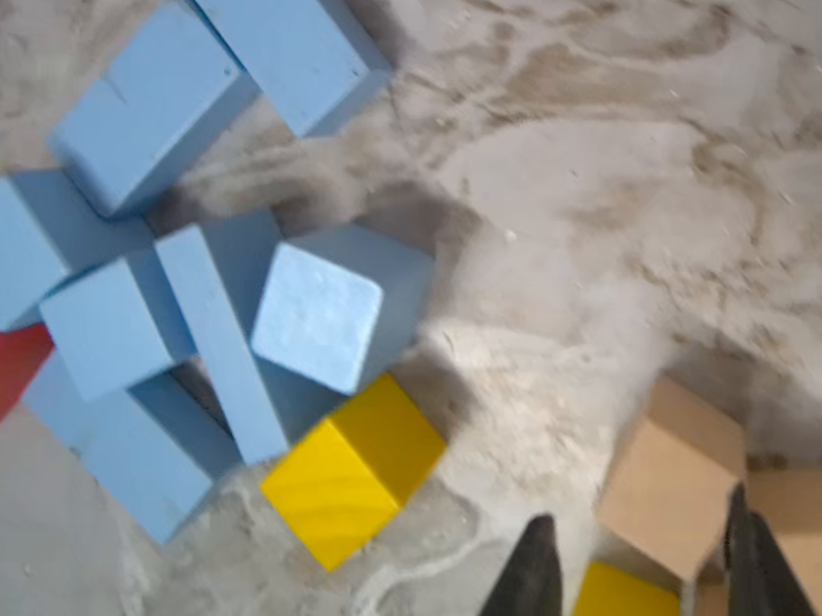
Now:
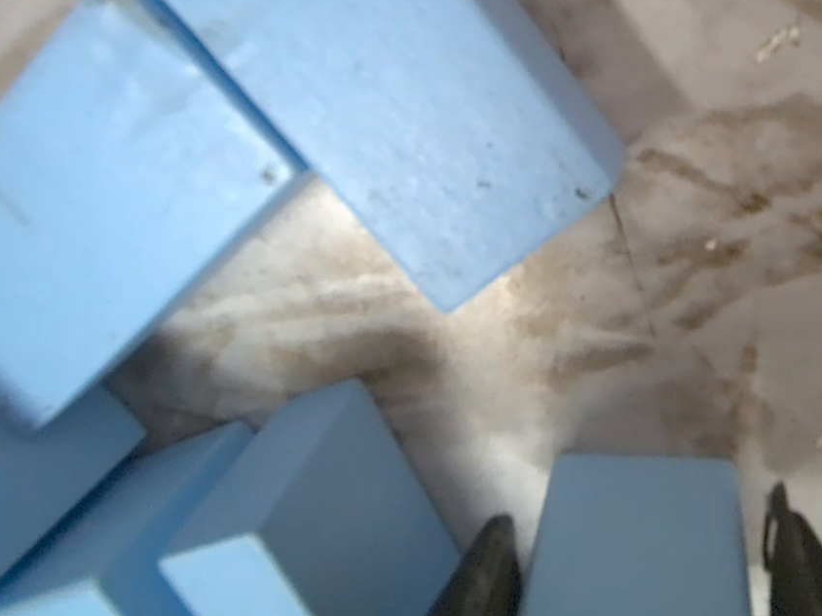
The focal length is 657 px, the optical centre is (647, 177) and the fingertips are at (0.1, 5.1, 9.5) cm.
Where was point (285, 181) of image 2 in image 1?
[236, 77]
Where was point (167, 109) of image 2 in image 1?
[190, 45]
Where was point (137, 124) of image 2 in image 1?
[177, 52]
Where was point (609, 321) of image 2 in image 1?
[394, 167]
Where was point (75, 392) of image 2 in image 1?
[129, 192]
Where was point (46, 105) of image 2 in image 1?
[142, 46]
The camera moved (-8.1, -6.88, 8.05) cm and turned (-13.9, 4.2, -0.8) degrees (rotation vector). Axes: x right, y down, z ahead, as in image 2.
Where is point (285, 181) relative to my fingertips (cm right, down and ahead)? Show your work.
Match in image 1: (236, 77)
Lens distortion: small
Without the rotation = (236, 77) rotated by (13.9, -4.2, 0.8) degrees = (134, -113)
Parallax in y = -113 - 181 = -294 px
Pixels from centre = -113 - 177 = -290 px
Depth = (focal length * move down - pixels from centre * move ahead) / parallax = (657 * (-6.88) - (-290) * 8.05) / (-294) = (-4520.16 - (-2334.5)) / (-294) = -2185.66 / (-294) = 7.4 cm
Right of the camera = (x - centre x) * depth / focal length = (285 - 647) * 7.4 / 657 = -4.1 cm
Down from the camera = (y - centre y) * depth / focal length = (181 - 177) * 7.4 / 657 = 0.0 cm
From the fingertips = (right, down, depth) - fingertips = (-4.1, 0.0, 7.4) - (0.1, 5.1, 9.5) = (-4.2, -5.1, -2.1) cm
If I closed now, would that point be between the fingertips? no
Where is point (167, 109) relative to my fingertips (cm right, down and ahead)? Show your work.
Match in image 1: (190, 45)
Lens distortion: small
Without the rotation = (190, 45) rotated by (13.9, -4.2, 0.8) degrees = (72, -155)
Parallax in y = -155 - 109 = -264 px
Pixels from centre = -155 - 177 = -332 px
Depth = (focal length * move down - pixels from centre * move ahead) / parallax = (657 * (-6.88) - (-332) * 8.05) / (-264) = (-4520.16 - (-2672.6)) / (-264) = -1847.56 / (-264) = 7.0 cm
Right of the camera = (x - centre x) * depth / focal length = (167 - 647) * 7.0 / 657 = -5.1 cm
Down from the camera = (y - centre y) * depth / focal length = (109 - 177) * 7.0 / 657 = -0.7 cm
From the fingertips = (right, down, depth) - fingertips = (-5.1, -0.7, 7.0) - (0.1, 5.1, 9.5) = (-5.2, -5.8, -2.5) cm
If I closed now, would that point be between the fingertips? no
